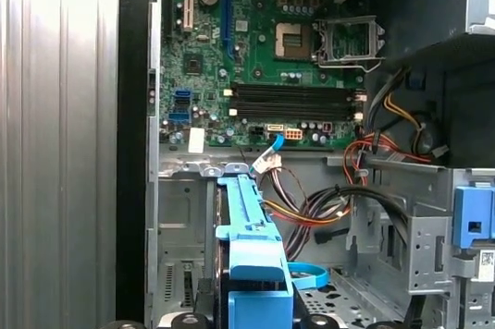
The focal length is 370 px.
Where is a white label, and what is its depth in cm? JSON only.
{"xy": [486, 275], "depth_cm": 28.3}
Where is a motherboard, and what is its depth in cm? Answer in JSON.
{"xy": [272, 36], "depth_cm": 40.4}
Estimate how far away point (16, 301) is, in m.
0.401
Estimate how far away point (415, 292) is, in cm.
27.8
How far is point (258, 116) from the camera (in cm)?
40.1
